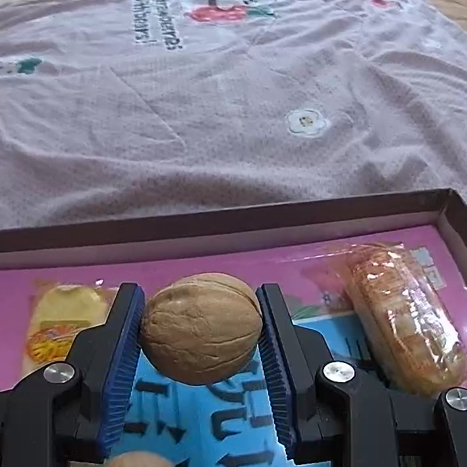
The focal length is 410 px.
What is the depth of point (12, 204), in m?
0.25
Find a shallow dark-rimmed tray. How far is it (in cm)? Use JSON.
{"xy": [210, 223], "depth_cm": 22.0}
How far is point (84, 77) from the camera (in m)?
0.36
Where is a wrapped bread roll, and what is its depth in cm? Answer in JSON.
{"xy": [404, 325], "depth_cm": 16.6}
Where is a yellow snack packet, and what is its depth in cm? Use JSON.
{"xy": [62, 322], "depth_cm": 17.1}
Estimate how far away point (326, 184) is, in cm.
26.0
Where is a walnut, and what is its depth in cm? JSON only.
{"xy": [201, 329], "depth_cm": 9.5}
